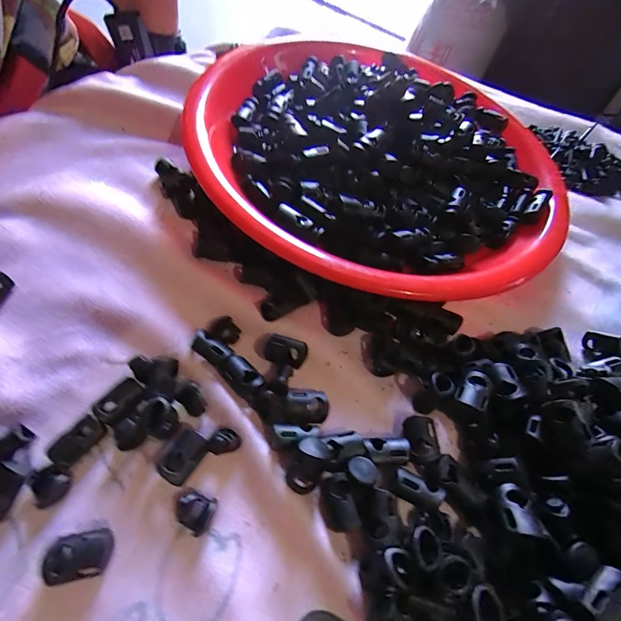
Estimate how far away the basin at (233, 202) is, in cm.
23.4
